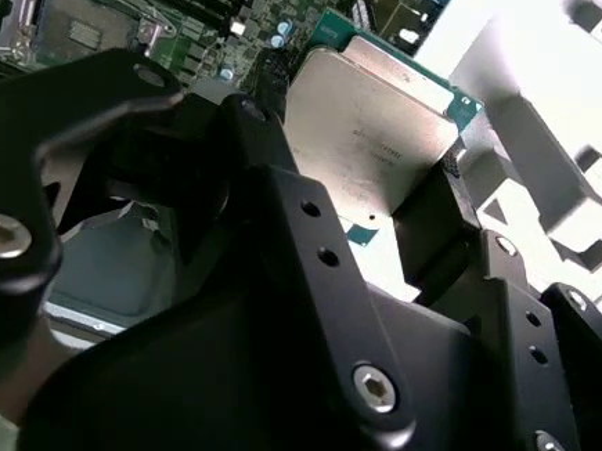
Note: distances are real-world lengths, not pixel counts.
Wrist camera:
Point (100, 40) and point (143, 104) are two hundred ninety-six millimetres apart.
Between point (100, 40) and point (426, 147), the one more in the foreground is point (426, 147).
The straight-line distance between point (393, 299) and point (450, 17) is one hundred forty-five millimetres.
